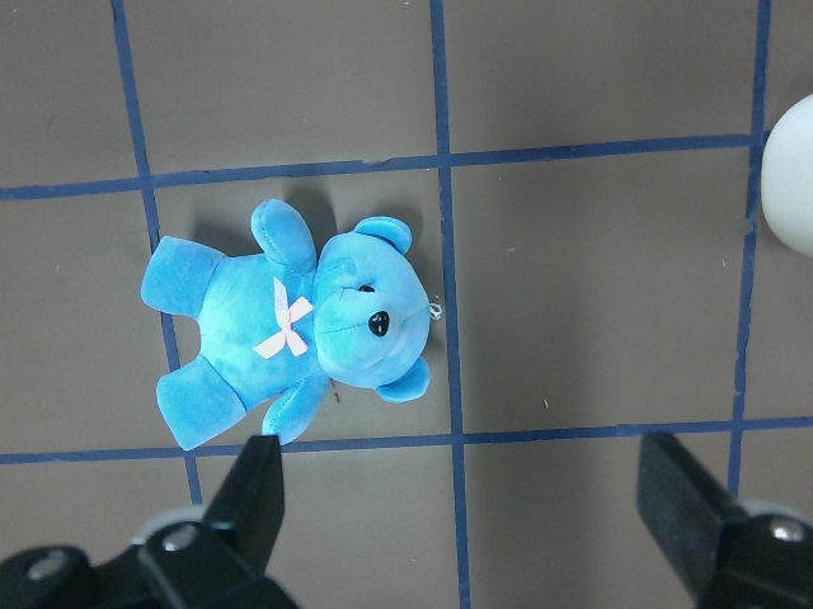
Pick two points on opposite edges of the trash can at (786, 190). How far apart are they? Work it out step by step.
Actual span ≈ 9.8 cm
Edges: (786, 112), (786, 244)
Apparent span = 244 - 112 = 132 px
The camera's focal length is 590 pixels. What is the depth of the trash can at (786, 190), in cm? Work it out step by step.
Distance = focal length × actual span / apparent span = 590 × 9.8 / 132 = 43.8 cm
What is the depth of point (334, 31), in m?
0.45
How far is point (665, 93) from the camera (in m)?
0.45
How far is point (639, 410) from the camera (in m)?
0.49
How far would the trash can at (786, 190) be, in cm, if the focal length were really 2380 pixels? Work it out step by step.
Distance = focal length × actual span / apparent span = 2380 × 9.8 / 132 = 176.7 cm
